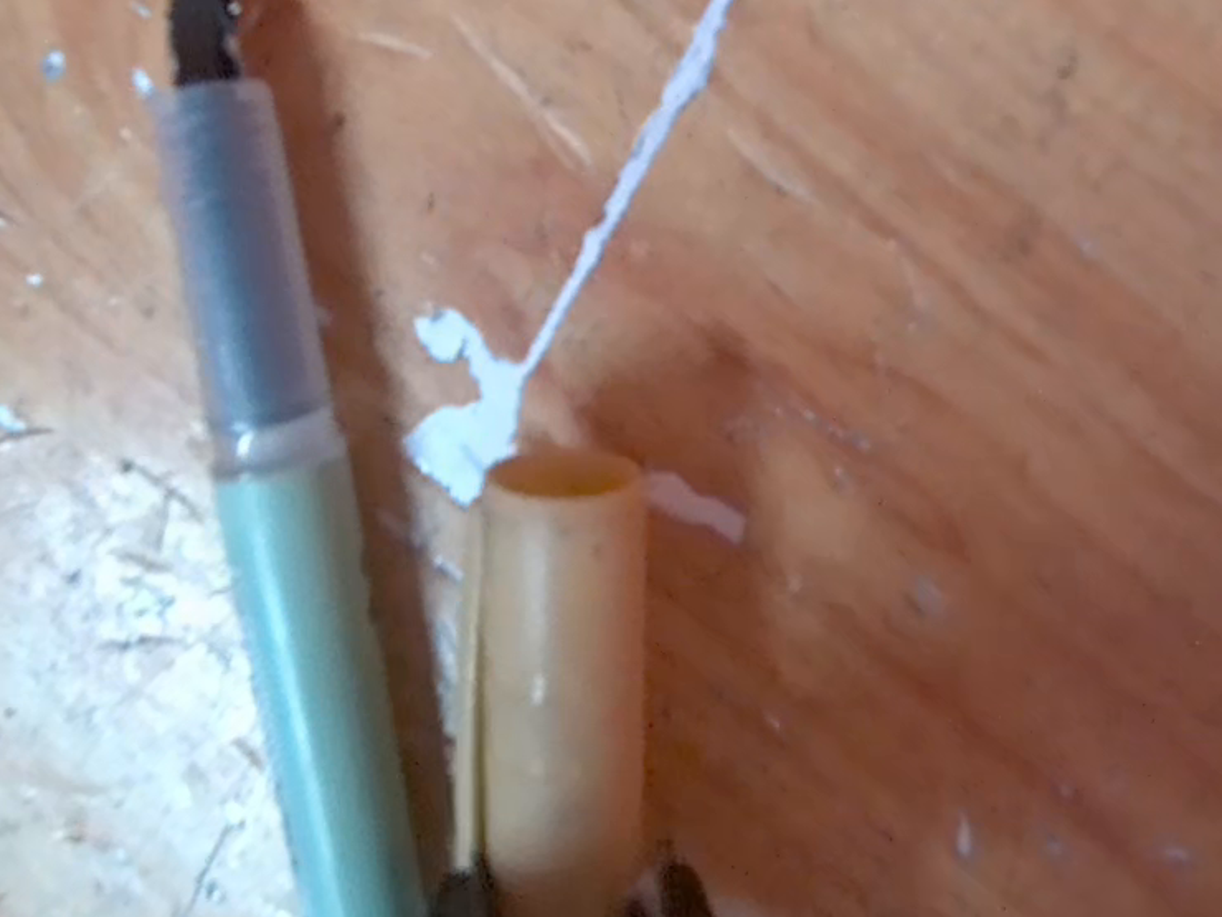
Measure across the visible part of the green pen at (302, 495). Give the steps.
Physical size ≈ 1.1 cm
Opposite edges: (219, 512), (352, 486)
Size in the image = sqrt((352 - 219)^2 + (512 - 486)^2) = 136 px
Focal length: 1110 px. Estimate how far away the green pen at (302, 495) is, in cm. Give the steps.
Depth = focal length * physical size / size in the image = 1110 * 1.1 / 136 = 9.0 cm
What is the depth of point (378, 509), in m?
0.10
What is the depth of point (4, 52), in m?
0.10
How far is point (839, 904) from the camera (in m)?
0.10
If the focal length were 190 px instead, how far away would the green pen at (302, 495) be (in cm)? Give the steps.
Depth = focal length * physical size / size in the image = 190 * 1.1 / 136 = 1.5 cm
